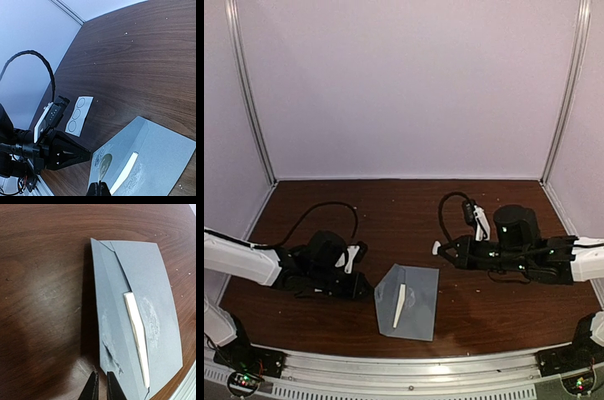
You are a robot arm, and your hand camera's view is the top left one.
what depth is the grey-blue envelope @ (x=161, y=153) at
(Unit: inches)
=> 9.2
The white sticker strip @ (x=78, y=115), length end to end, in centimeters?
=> 11.5
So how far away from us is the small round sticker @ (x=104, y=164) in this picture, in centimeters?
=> 30.1
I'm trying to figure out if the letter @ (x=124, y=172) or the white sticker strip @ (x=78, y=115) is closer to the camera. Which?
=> letter
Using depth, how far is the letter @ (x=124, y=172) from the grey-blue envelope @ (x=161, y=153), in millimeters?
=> 78
